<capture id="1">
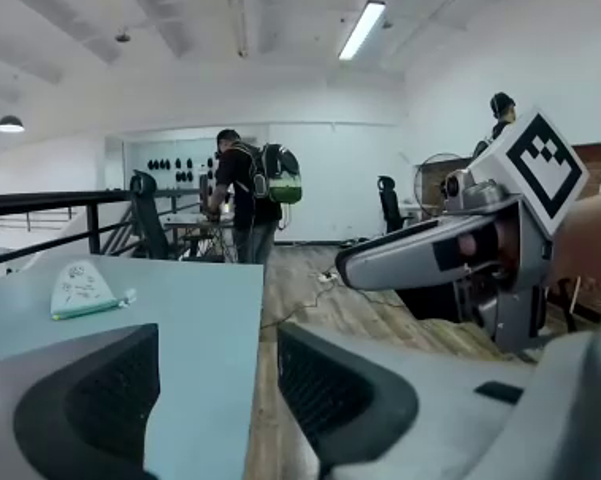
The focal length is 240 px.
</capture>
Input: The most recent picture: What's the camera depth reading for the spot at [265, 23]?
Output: 2.83 metres
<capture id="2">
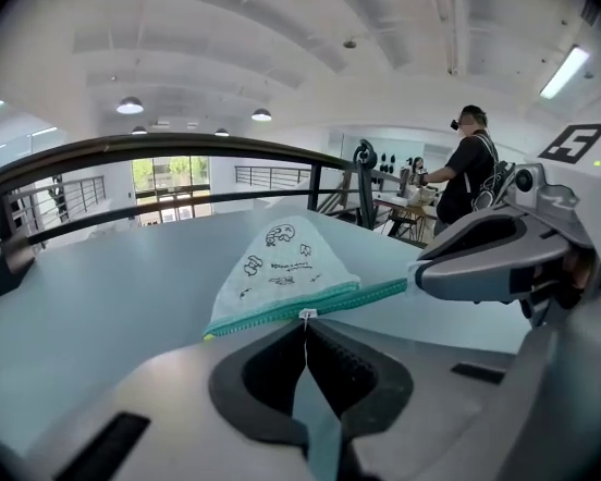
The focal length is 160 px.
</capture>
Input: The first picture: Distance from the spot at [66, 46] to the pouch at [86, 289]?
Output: 5.18 metres
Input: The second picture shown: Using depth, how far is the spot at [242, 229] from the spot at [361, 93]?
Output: 4.73 metres
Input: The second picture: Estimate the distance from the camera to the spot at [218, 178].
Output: 6.17 metres
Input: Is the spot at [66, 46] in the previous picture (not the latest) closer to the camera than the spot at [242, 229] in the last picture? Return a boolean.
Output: false
